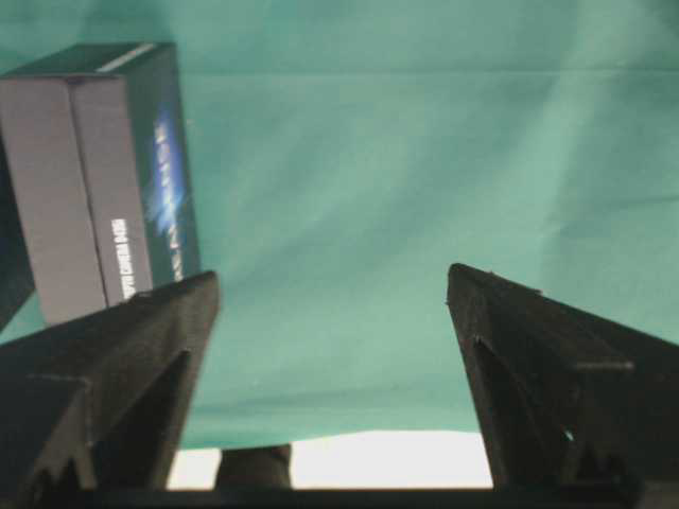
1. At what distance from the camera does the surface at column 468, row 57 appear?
0.348 metres from the camera.
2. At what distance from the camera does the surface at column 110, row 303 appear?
0.306 metres from the camera.
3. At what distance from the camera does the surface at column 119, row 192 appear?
0.284 metres from the camera.
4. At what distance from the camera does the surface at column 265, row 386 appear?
0.432 metres from the camera.
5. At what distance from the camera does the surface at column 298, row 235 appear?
0.390 metres from the camera.
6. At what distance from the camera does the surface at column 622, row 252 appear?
0.391 metres from the camera.
